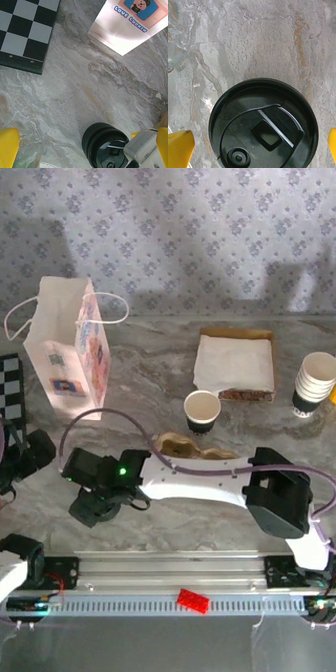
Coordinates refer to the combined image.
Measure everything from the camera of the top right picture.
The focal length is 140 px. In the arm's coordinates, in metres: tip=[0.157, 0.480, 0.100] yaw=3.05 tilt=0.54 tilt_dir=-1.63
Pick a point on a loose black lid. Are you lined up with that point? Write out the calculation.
Loose black lid: pixel (263, 127)
Going straight down, the gripper lands at: (261, 134)
Error right in the picture ≈ 0.002 m
Error up in the picture ≈ 0.005 m
Picture right, in the arm's axes = (cos(yaw), sin(yaw)) = (cos(3.05), sin(3.05)) = (-0.996, 0.091)
Picture up, in the arm's axes = (-sin(yaw), cos(yaw)) = (-0.091, -0.996)
Move = error right × picture right + error up × picture up = 0.002 × (-0.996, 0.091) + 0.005 × (-0.091, -0.996) = (-0.002, -0.005) m
New position = tip + move = (0.157, 0.480) + (-0.002, -0.005) = (0.155, 0.475) m
Distance to move = √((-0.002)² + (-0.005)²) = 0.005 m
Lined up (within 0.02 m)? 0.005 < 0.02, so yes
